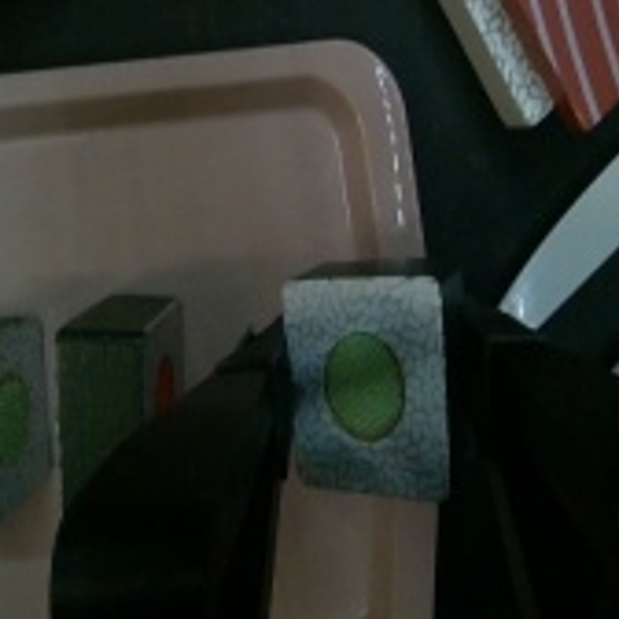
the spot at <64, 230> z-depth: 181 millimeters
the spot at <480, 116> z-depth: 177 millimeters
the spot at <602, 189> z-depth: 173 millimeters
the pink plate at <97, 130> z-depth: 178 millimeters
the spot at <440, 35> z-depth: 175 millimeters
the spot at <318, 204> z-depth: 178 millimeters
